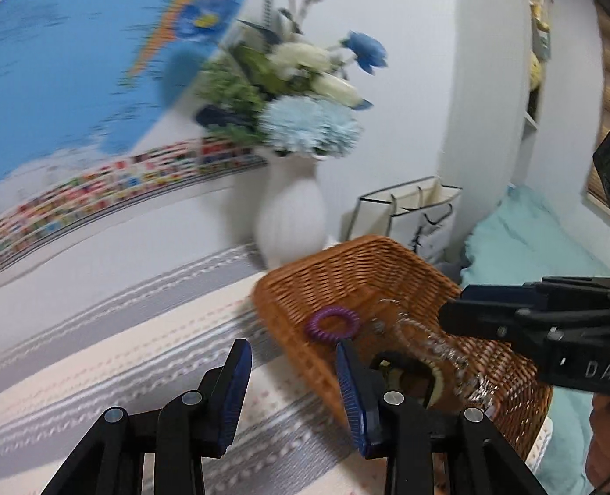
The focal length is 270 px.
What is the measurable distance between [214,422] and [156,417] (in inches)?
0.79

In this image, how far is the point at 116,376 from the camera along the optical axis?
21.7cm

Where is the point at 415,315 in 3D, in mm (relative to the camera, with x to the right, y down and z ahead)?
(131, 77, 292)

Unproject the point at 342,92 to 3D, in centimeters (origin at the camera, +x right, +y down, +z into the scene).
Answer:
(4.0, -16.5, 25.1)

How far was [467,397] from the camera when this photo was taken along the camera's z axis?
0.651ft

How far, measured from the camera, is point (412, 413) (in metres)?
0.065

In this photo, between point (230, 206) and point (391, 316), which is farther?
point (230, 206)

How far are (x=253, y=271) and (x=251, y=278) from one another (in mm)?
14

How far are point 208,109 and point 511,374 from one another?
16.52 inches

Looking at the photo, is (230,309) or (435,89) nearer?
(230,309)

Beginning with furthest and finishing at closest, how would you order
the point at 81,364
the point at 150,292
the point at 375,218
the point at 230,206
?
the point at 375,218 > the point at 230,206 > the point at 150,292 > the point at 81,364

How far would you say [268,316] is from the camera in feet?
0.739

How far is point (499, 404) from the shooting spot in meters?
0.188

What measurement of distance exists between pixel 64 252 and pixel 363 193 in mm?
519

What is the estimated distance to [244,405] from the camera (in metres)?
0.215

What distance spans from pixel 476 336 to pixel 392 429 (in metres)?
0.077

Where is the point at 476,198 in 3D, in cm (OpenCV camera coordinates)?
(48.4, -15.1, 65.0)

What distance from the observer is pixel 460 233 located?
0.726 meters

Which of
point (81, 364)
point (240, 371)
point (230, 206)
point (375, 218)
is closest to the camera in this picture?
point (240, 371)

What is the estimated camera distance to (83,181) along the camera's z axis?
0.712 ft

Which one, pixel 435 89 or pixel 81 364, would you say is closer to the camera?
pixel 81 364

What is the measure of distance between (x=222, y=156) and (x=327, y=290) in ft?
0.702

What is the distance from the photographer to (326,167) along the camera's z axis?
1.454ft
